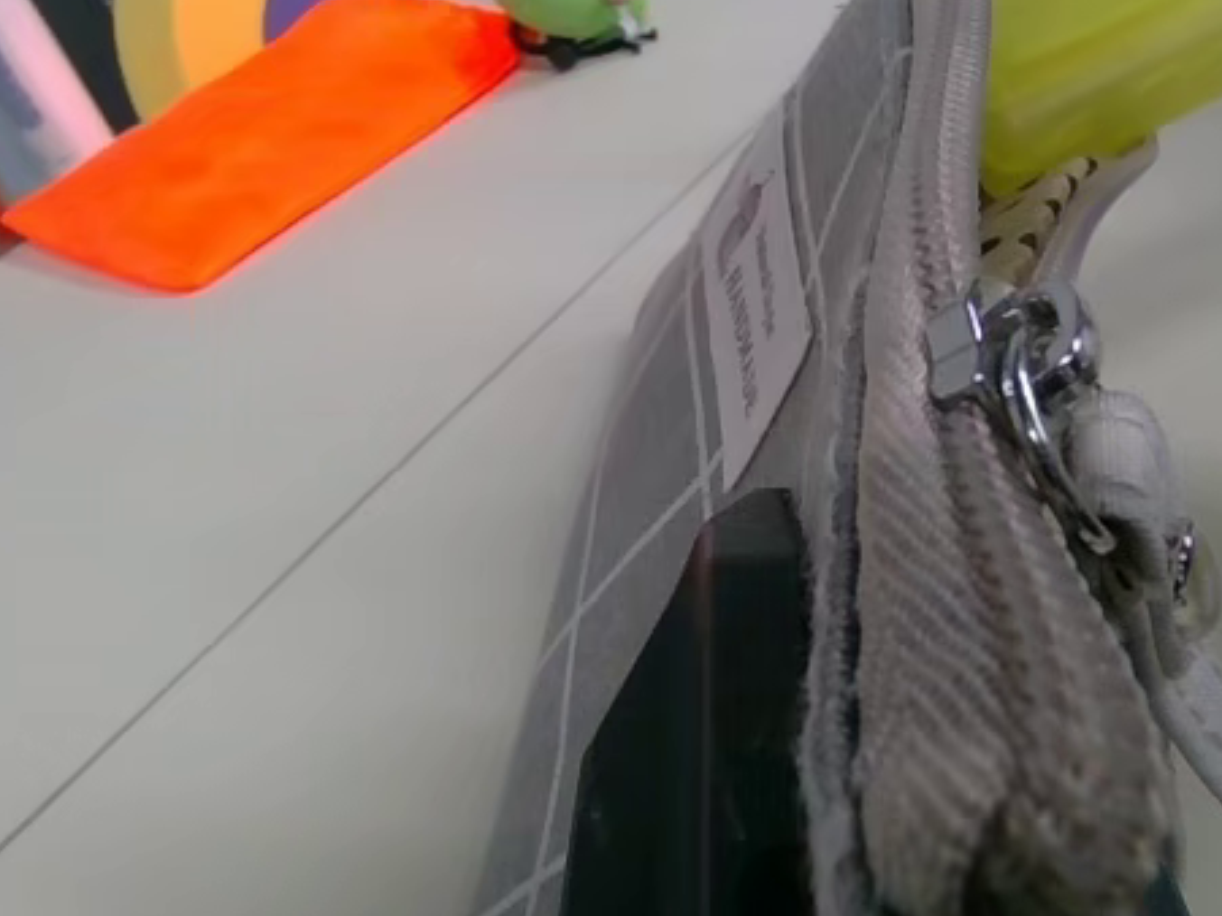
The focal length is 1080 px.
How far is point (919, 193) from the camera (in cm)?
8.8
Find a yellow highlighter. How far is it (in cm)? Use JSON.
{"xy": [1177, 9], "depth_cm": 13.1}
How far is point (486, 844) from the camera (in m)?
0.16
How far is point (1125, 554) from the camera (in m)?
0.07
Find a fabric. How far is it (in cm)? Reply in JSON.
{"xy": [380, 63], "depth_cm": 45.9}
